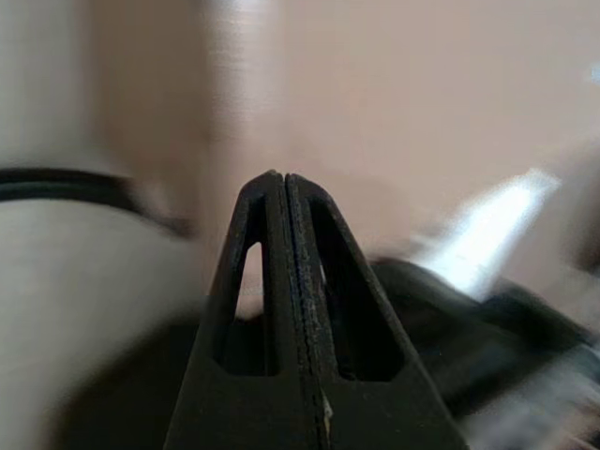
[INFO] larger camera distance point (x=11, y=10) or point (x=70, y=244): point (x=70, y=244)
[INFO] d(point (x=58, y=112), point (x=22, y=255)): 11.5 cm
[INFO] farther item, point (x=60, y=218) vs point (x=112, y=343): point (x=112, y=343)
